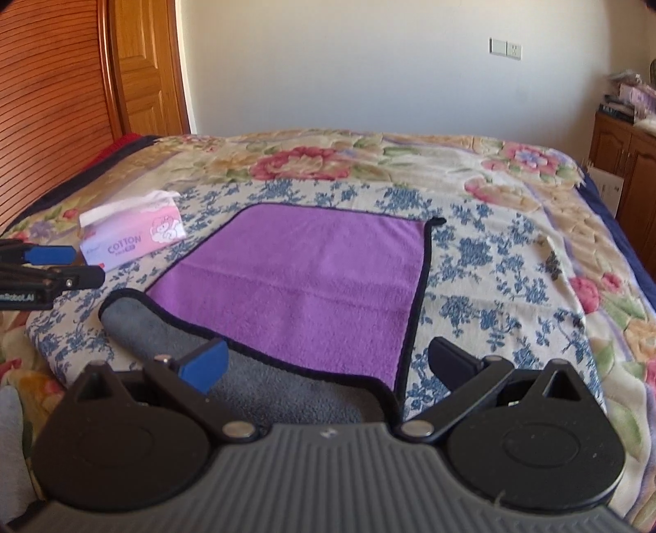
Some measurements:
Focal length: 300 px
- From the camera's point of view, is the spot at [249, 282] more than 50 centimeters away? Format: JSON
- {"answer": false}
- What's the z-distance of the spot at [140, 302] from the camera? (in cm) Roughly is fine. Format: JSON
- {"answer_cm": 26}
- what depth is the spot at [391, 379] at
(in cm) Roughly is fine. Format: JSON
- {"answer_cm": 21}
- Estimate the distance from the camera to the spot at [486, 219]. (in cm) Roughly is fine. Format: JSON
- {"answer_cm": 42}
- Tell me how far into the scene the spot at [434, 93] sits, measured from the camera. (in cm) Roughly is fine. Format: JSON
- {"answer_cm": 130}
